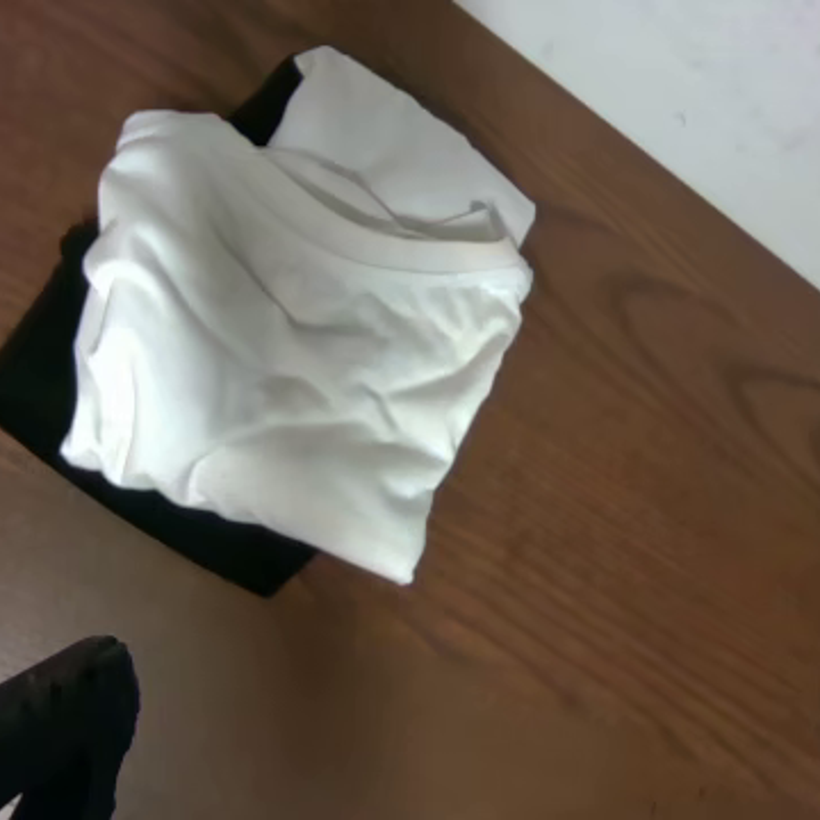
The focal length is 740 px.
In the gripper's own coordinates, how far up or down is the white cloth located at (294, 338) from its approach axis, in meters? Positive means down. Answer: 0.041
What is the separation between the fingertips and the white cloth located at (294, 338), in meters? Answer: 0.248
